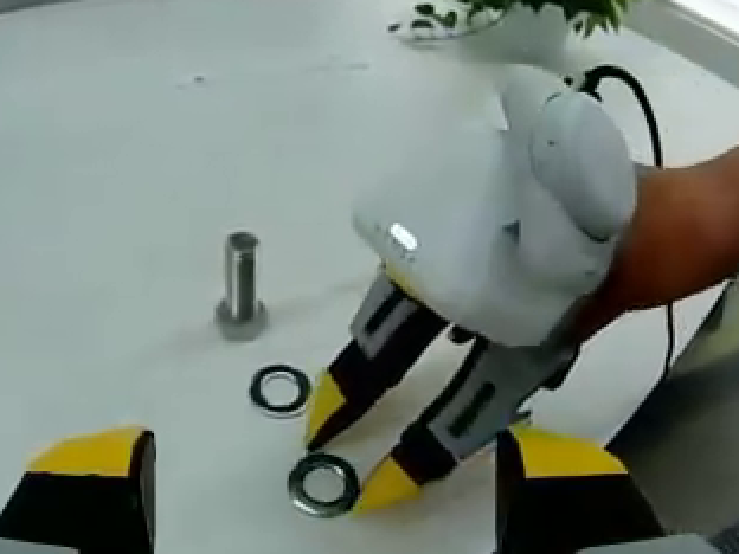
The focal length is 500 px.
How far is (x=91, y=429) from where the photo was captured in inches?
9.21

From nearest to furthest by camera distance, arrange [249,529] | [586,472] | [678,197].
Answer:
[586,472] → [678,197] → [249,529]

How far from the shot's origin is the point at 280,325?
0.318 metres

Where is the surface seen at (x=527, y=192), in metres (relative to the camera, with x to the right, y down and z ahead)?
(0.040, -0.020, 0.122)

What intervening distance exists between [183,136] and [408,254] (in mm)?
406

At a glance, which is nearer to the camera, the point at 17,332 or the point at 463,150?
the point at 463,150

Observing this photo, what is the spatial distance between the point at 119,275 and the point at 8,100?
37.8cm

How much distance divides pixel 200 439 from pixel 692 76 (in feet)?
5.492

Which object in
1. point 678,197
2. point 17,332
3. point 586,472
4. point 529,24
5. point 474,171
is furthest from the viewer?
point 529,24

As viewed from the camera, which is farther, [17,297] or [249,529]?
[17,297]

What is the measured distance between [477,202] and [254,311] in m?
0.206

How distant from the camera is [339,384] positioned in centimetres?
23.8

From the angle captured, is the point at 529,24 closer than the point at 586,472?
No

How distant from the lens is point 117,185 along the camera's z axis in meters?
0.391

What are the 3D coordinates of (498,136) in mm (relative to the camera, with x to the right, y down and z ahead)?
(37, -38, 132)

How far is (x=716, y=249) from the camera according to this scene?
163 mm

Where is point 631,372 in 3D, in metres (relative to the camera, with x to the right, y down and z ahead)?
(0.197, 0.076, 0.336)

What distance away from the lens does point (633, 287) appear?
0.565ft

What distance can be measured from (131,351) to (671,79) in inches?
56.50

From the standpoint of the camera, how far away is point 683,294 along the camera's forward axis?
176 mm

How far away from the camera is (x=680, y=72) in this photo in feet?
4.181

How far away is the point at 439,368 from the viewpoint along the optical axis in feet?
1.031

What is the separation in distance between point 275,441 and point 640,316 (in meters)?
0.312
